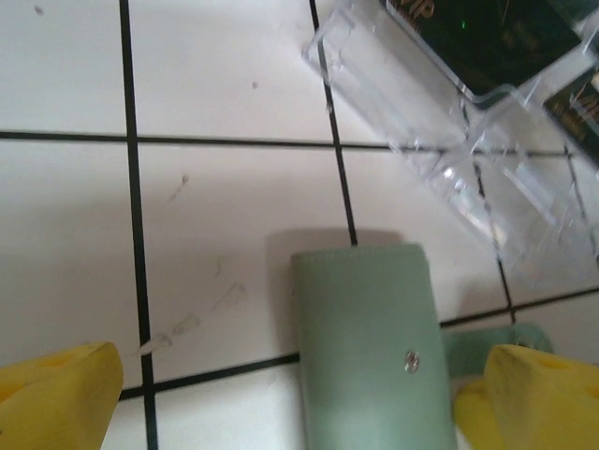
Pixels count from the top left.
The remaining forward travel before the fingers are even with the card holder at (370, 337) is 5.1 cm.
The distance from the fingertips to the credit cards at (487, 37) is 18.1 cm.
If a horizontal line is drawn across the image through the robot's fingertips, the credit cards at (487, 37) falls above it.
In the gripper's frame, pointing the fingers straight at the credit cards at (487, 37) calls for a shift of 9.2 cm to the right and 7.5 cm up.
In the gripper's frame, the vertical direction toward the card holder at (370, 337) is down.
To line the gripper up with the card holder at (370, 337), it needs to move 2.9 cm to the right.
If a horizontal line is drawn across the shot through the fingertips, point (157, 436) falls below it.
